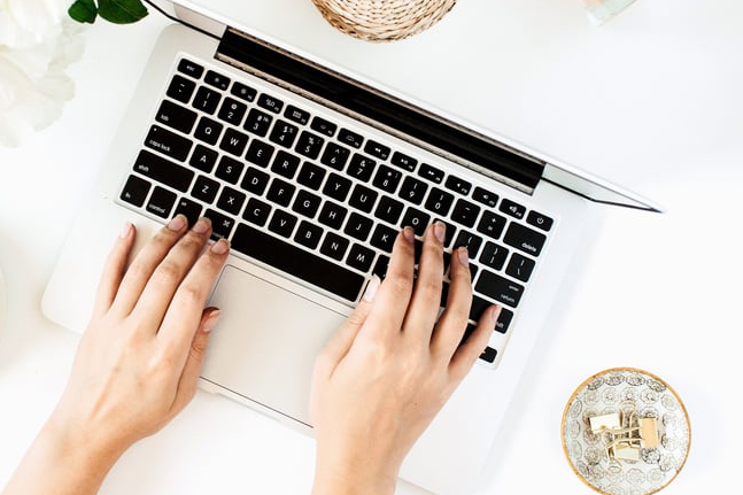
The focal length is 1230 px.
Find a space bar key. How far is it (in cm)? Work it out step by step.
Location: (296, 262)
Edge pixels: (232, 233), (360, 289)
Size in the image = sqrt((360 - 232)**2 + (289 - 233)**2) = 140 px
Actual size ~ 9.4 cm
Distance = focal length * actual size / size in the image = 1230 * 9.4 / 140 = 82.6 cm
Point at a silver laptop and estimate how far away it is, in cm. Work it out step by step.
Location: (327, 217)
Edge pixels: (121, 125), (548, 314)
Size in the image = sqrt((548 - 121)**2 + (314 - 125)**2) = 467 px
Actual size ~ 31.3 cm
Distance = focal length * actual size / size in the image = 1230 * 31.3 / 467 = 82.4 cm
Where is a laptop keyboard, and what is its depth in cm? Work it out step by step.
Location: (323, 190)
Edge pixels: (151, 131), (533, 265)
Size in the image = sqrt((533 - 151)**2 + (265 - 131)**2) = 405 px
Actual size ~ 27.1 cm
Distance = focal length * actual size / size in the image = 1230 * 27.1 / 405 = 82.3 cm
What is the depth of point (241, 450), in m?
0.86
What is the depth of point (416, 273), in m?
0.83
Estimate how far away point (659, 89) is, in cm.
85.2
